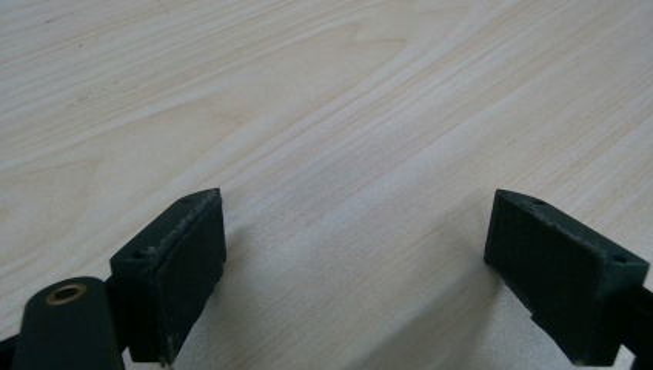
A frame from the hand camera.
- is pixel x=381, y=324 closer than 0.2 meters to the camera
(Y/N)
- Y
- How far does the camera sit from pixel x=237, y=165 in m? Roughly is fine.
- 0.12 meters
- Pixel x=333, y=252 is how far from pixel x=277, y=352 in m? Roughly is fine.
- 0.03 meters
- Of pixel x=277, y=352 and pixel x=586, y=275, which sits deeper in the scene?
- Pixel x=277, y=352
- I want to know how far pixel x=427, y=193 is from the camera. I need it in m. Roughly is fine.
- 0.11 meters
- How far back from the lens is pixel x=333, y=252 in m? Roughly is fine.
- 0.11 meters
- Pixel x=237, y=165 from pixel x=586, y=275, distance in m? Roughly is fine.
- 0.10 meters
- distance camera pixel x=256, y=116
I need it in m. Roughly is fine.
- 0.13 meters
